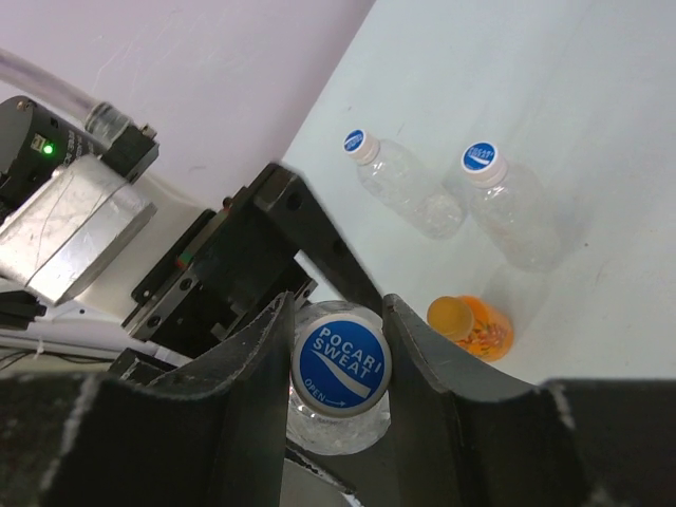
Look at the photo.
Which direction should the orange bottle at <468, 321> be pushed, away from the camera or toward the camera, so it ends up the same distance from the lens as the little blue cap at <341, 363>? Toward the camera
If the orange bottle at <468, 321> and the little blue cap at <341, 363> were packed into a tray keeping their left-to-right order from the photo, which end would the little blue cap at <341, 363> go in, left or right? Left
Would nudging the orange bottle at <468, 321> leftward in the camera's view give it more room from the little blue cap at <341, 363>? No
Should the photographer's focus distance for the little blue cap at <341, 363> be set farther or nearer compared with that for the orange bottle at <468, 321>? Nearer
